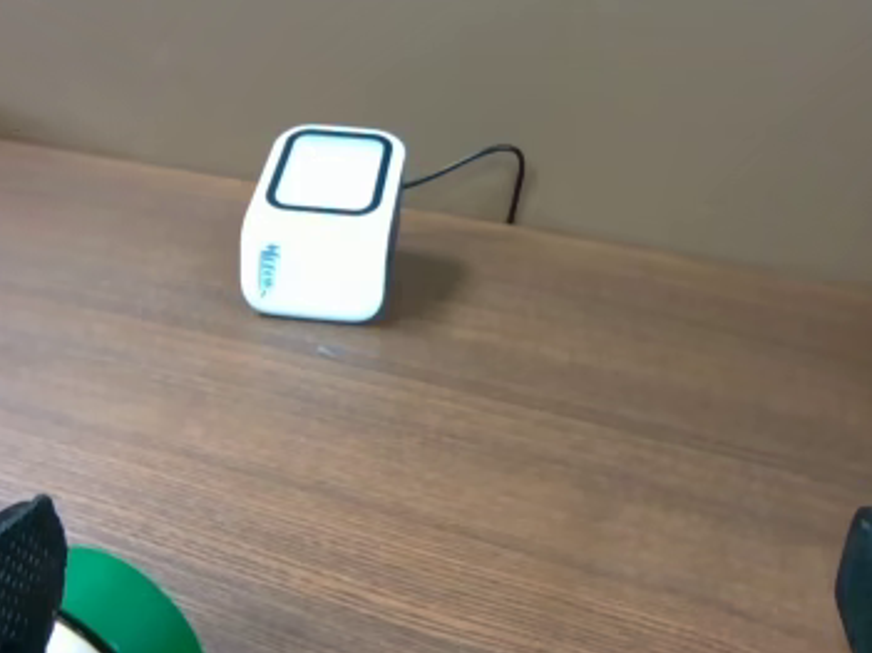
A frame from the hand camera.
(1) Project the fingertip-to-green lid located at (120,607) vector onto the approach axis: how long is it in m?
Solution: 0.093 meters.
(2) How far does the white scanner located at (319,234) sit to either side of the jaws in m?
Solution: Left by 0.082 meters.
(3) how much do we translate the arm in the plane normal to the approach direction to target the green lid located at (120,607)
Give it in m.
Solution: Left by 0.095 meters; down by 0.118 meters.
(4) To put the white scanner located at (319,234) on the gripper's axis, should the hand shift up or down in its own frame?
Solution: Down.
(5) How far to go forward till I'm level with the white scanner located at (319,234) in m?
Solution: 0.368 meters.
